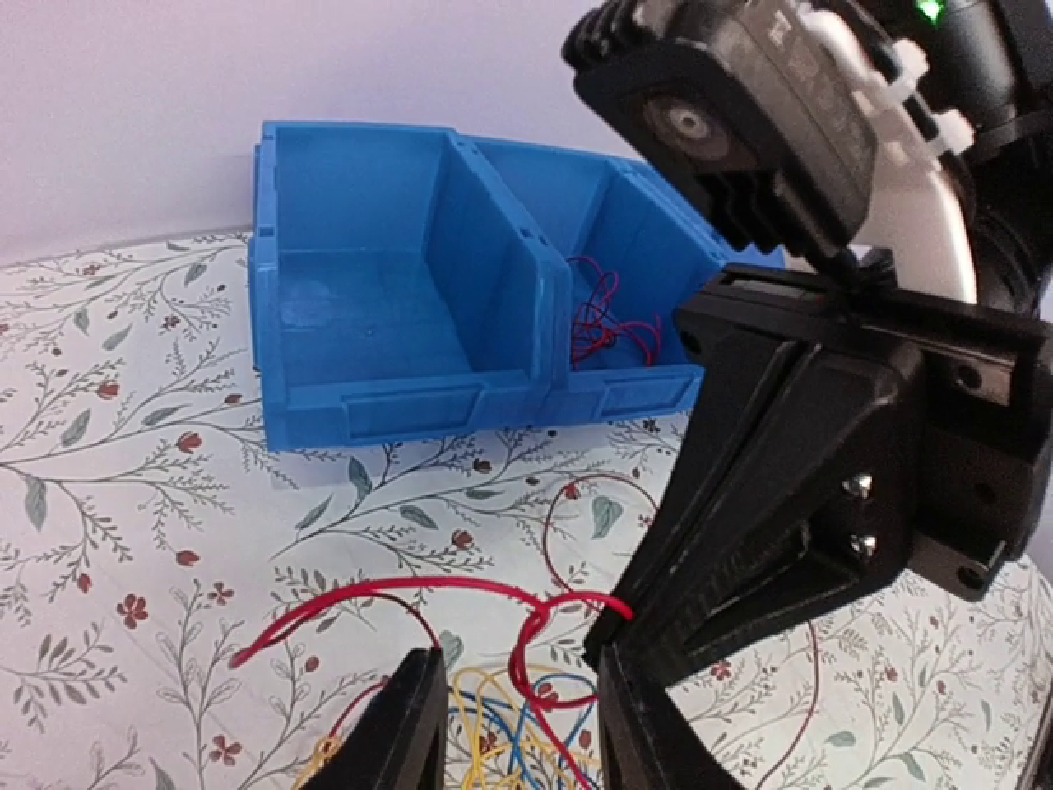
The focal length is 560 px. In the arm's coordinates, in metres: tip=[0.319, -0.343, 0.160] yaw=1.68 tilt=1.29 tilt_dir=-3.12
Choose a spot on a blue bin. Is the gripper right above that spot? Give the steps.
Blue bin: pixel (403, 275)
Going straight down, the gripper lands at: (415, 776)
Gap right in the picture ~ -0.057 m
Gap up in the picture ~ 0.349 m
Picture right, in the arm's axes = (cos(yaw), sin(yaw)) = (cos(1.68), sin(1.68)) = (-0.109, 0.994)
Picture up, in the arm's axes = (-sin(yaw), cos(yaw)) = (-0.994, -0.109)
Move = gap right * picture right + gap up * picture up = -0.057 * (-0.109, 0.994) + 0.349 * (-0.994, -0.109) = (-0.341, -0.095) m
New position = tip + move = (0.319, -0.343) + (-0.341, -0.095) = (-0.022, -0.438) m
Distance to move = sqrt((-0.341)**2 + (-0.095)**2) = 0.354 m
Lined up (within 0.02 m)? 0.354 >= 0.02, so no
